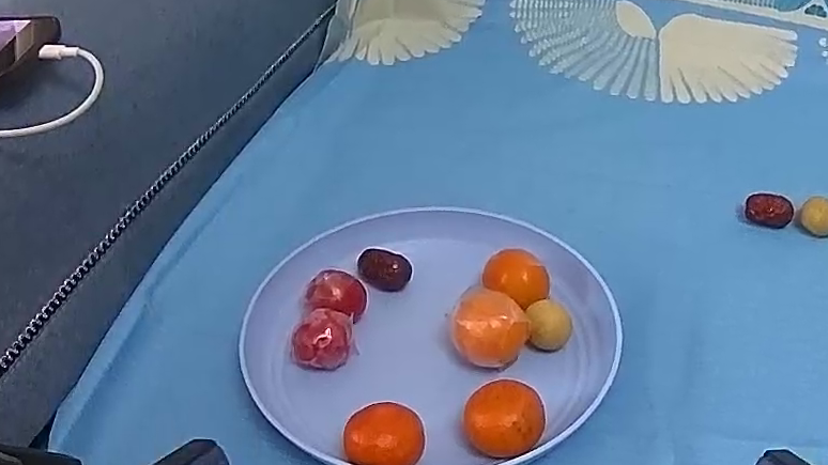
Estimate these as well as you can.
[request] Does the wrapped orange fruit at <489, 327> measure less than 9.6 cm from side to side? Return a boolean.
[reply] True
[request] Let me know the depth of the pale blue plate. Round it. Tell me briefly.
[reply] Depth: 40 cm.
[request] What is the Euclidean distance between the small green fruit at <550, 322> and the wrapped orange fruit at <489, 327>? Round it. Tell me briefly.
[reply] Estimated: 4 cm.
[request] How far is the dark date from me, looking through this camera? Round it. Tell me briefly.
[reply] About 46 cm.
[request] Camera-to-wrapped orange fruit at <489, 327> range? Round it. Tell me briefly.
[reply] Somewhere near 41 cm.
